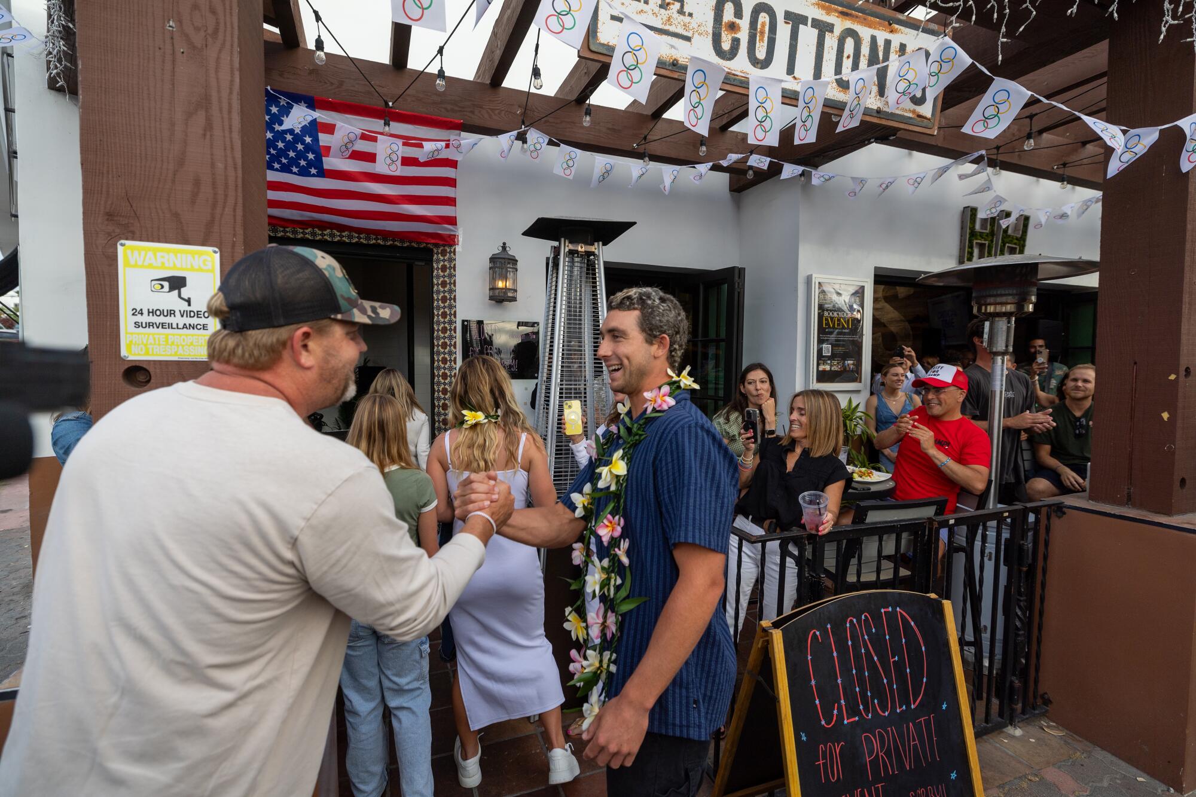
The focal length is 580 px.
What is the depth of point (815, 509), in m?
2.393
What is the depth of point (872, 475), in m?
4.096
